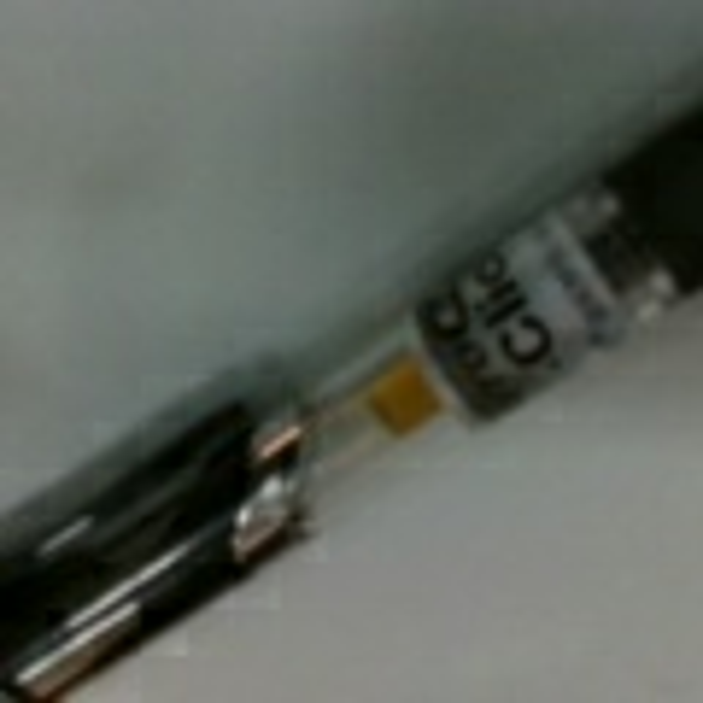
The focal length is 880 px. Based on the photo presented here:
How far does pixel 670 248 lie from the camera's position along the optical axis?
66 millimetres

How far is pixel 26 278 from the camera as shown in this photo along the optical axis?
82 millimetres

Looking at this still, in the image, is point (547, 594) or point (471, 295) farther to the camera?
point (547, 594)

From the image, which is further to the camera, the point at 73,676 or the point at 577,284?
the point at 73,676

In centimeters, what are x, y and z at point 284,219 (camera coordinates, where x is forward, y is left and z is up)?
(7.8, 0.8, 1.4)

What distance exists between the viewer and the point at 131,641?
0.086m

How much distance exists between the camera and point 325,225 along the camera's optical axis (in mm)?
78

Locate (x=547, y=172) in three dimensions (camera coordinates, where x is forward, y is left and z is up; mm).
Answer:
(75, -14, 17)

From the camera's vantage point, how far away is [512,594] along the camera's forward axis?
93mm

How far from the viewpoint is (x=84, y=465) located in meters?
0.089

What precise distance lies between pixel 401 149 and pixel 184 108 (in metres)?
0.018

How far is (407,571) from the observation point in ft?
0.304

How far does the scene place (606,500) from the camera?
0.285 ft

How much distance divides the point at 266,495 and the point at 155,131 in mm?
33

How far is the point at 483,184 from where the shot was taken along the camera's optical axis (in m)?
0.076

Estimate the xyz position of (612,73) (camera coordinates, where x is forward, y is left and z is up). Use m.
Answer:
(0.072, -0.019, 0.025)

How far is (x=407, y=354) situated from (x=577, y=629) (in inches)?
1.57

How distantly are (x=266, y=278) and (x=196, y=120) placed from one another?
0.015 m

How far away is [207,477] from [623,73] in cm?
4.9

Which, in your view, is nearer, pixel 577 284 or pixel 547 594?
pixel 577 284

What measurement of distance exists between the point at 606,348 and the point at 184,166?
39 millimetres
